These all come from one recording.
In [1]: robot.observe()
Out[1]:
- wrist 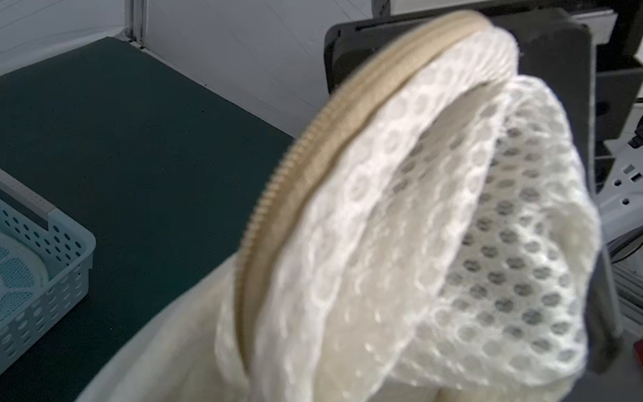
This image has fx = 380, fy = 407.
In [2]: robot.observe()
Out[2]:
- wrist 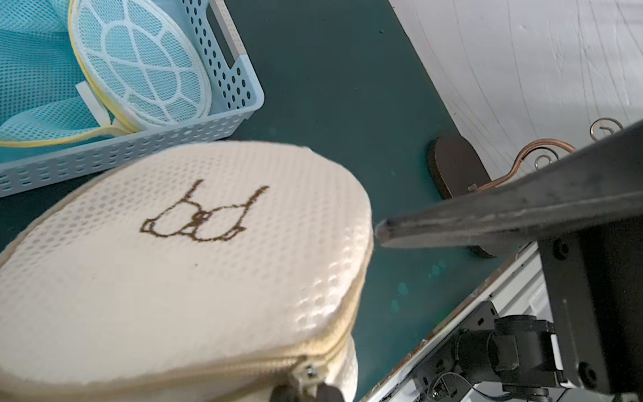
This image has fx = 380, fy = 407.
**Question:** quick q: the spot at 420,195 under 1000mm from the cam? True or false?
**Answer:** True

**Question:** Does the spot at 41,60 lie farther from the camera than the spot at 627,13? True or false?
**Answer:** False

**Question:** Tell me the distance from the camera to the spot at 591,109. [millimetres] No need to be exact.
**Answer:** Its depth is about 617mm.

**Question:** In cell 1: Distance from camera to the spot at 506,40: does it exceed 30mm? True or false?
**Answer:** True

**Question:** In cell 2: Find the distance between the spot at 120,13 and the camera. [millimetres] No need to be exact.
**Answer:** Approximately 408mm.

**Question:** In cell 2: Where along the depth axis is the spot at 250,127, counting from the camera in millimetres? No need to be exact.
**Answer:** Maybe 502mm.

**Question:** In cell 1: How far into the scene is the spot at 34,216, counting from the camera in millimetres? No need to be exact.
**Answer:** Maybe 393mm.

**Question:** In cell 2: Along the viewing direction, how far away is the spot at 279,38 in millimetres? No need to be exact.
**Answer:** The spot at 279,38 sits about 575mm away.

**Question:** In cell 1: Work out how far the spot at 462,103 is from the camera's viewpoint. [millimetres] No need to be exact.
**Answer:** Estimated at 77mm.

